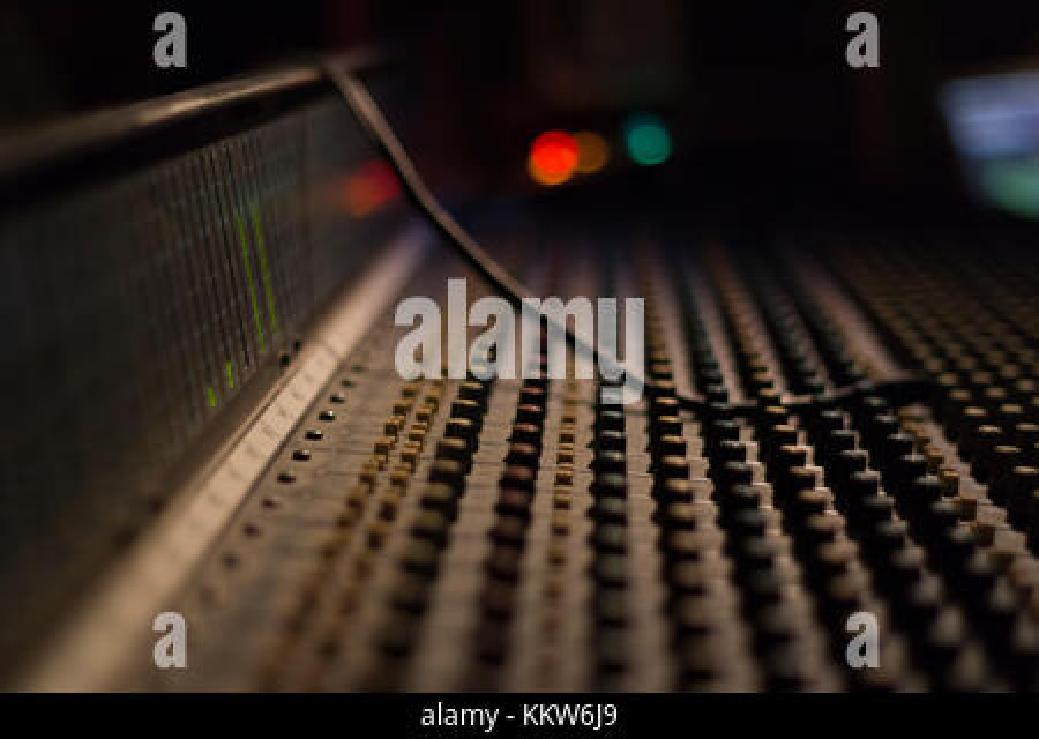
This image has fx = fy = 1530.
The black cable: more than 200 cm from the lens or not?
no
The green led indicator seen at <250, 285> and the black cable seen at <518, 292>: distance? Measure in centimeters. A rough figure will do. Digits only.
21
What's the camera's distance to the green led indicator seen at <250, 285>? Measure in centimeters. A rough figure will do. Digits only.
96
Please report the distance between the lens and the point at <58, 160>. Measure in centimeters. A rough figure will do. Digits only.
70
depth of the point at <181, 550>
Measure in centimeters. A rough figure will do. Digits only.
79
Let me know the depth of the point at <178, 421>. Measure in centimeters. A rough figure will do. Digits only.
84
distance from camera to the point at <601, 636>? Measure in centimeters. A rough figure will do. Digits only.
74
